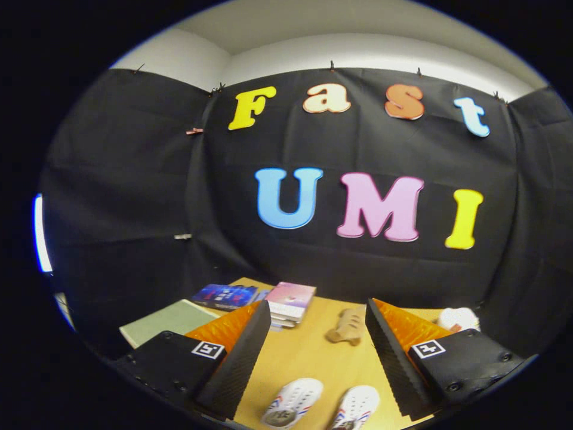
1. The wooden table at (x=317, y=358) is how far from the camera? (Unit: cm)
40.7 cm.
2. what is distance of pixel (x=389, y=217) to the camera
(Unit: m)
0.742 m.
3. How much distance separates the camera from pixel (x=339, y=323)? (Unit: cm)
53.3 cm.
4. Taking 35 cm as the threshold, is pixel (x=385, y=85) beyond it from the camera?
Yep.
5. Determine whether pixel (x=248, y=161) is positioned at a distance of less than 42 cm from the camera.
Nope.
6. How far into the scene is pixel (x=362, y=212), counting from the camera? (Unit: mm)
790 mm.
